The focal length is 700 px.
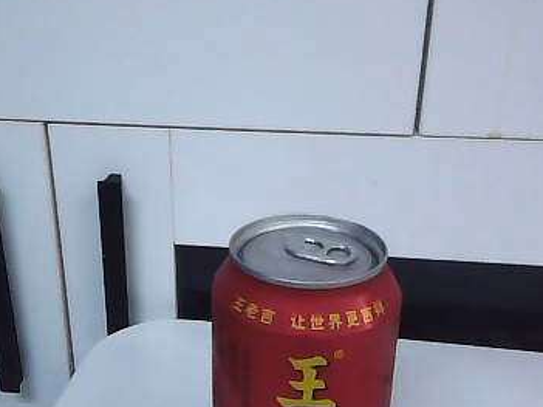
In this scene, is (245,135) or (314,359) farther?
(245,135)

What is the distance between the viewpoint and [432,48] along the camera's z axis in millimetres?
351

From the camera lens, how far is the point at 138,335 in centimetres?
38.8

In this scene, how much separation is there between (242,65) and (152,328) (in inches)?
6.11

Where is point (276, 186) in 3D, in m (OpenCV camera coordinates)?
(0.002, -0.009, 0.383)

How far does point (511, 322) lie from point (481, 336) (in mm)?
18

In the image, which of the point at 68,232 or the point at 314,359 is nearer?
the point at 314,359

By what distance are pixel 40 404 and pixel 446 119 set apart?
0.315 meters

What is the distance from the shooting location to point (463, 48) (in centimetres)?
34.9

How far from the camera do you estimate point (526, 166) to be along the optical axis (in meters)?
0.367

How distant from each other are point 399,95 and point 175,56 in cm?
11.5

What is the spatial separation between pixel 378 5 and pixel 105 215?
17.9cm

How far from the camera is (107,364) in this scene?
0.363 metres

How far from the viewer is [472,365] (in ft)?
1.238

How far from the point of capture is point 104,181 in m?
0.378

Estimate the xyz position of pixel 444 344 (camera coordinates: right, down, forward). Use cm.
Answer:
(9.5, 7.8, 39.5)

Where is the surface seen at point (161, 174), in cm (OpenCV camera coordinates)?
(-6.1, -1.6, 38.6)

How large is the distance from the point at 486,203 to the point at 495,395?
9.7 centimetres

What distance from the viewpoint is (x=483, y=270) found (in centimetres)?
39.3

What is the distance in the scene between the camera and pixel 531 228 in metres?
0.379
